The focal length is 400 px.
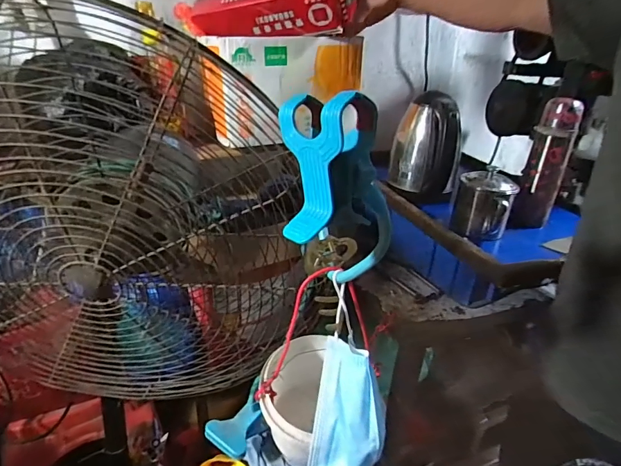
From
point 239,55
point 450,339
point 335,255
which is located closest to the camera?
point 335,255

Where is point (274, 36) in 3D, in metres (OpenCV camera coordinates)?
(-0.068, -0.368, 0.751)

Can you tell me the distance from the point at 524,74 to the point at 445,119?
0.452m

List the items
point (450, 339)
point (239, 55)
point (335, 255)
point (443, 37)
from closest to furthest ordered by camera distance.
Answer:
point (335, 255) → point (239, 55) → point (443, 37) → point (450, 339)

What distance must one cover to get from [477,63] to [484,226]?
842mm

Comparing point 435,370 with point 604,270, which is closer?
point 604,270

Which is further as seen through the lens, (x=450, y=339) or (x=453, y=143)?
(x=450, y=339)

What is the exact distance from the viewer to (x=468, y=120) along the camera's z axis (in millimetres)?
1374

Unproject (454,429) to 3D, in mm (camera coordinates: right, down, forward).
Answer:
(495, 677, 1383)

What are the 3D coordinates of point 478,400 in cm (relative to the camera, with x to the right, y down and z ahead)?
(54.8, 54.6, 130.9)

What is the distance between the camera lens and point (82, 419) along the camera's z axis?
0.830m

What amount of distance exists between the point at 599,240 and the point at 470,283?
1.014ft

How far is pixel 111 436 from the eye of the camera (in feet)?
2.551

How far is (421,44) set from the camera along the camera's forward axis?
1.151 metres

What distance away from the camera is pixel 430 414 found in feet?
4.677

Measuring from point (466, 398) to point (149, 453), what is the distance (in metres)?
1.000

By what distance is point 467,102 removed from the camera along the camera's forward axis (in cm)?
137.3

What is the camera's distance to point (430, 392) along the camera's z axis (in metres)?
1.416

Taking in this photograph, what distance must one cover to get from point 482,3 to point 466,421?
1.237 metres

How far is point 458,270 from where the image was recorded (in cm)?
81.0

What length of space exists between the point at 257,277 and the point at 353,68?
46.2 centimetres

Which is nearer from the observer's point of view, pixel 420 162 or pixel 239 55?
pixel 239 55

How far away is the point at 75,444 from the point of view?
32.52 inches
